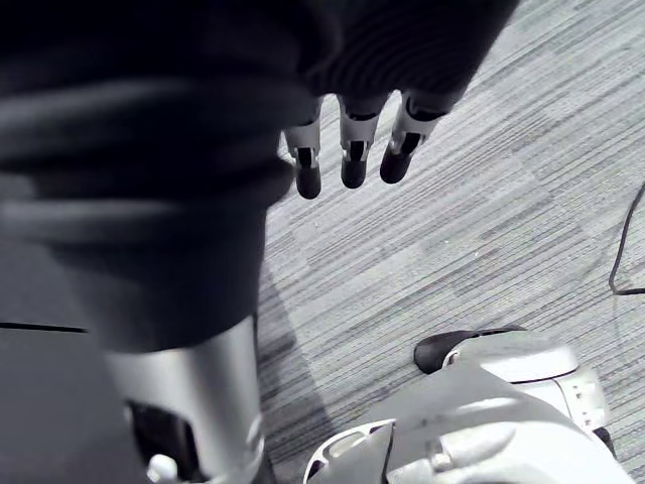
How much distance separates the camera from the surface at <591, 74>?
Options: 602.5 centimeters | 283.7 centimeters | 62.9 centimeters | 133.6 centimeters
62.9 centimeters
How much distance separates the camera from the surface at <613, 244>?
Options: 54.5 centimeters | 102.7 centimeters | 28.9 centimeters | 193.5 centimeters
54.5 centimeters
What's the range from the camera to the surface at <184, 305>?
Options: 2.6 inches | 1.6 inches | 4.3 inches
2.6 inches
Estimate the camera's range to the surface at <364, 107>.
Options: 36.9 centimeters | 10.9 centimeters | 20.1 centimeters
10.9 centimeters
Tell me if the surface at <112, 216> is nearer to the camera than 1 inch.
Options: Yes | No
No
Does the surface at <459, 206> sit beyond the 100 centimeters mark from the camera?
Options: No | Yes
No
